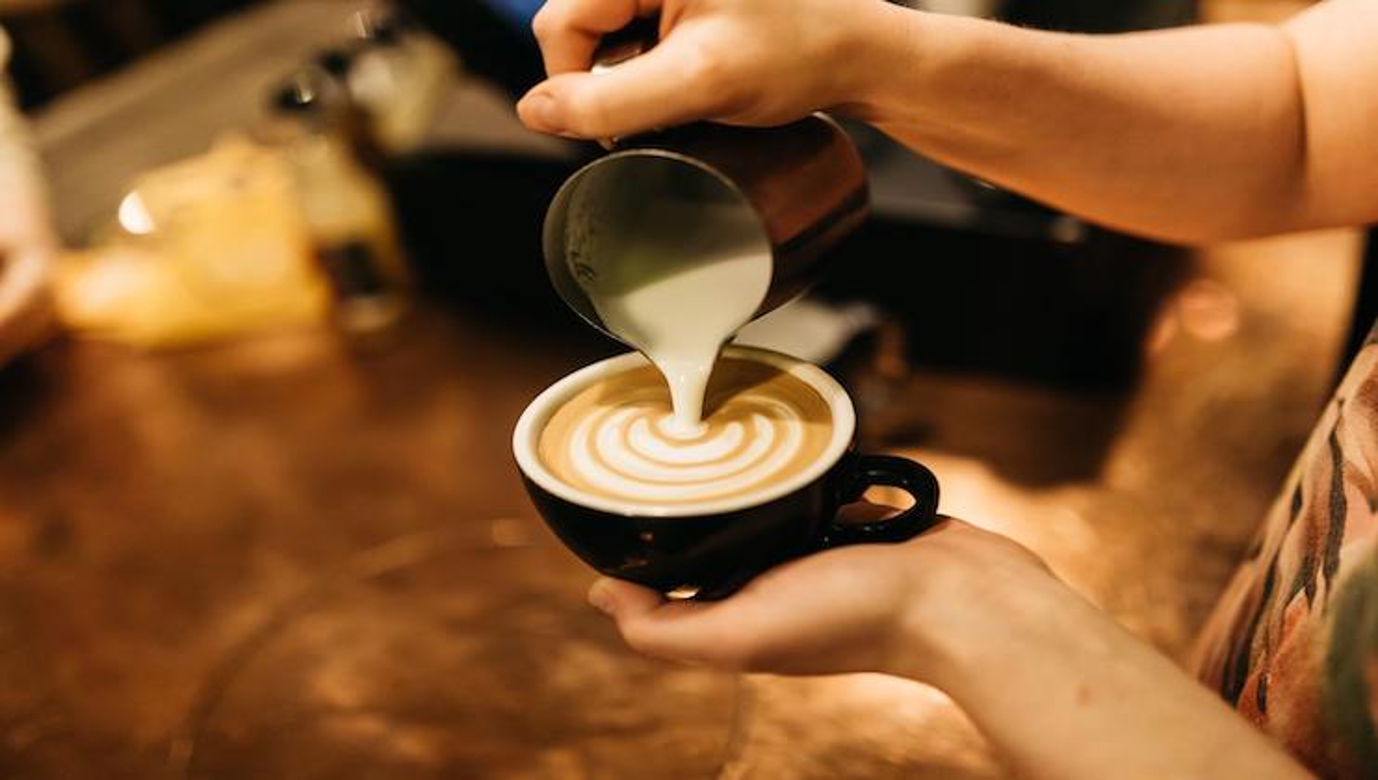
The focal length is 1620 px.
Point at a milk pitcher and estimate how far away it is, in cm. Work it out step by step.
Location: (702, 205)
Endpoints: (546, 227), (866, 182)
Span in pixels = √((866 − 546)² + (227 − 182)²) = 323 px
True span ≈ 10.0 cm
Distance = focal length × true span ÷ span in pixels = 1620 × 10.0 ÷ 323 = 50.2 cm
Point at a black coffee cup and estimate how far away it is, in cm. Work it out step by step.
Location: (721, 522)
Endpoints: (532, 500), (936, 500)
Span in pixels = 936 − 532 = 404 px
True span ≈ 11.7 cm
Distance = focal length × true span ÷ span in pixels = 1620 × 11.7 ÷ 404 = 46.9 cm
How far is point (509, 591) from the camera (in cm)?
67.2
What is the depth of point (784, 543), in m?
0.470
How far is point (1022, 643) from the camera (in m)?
0.433
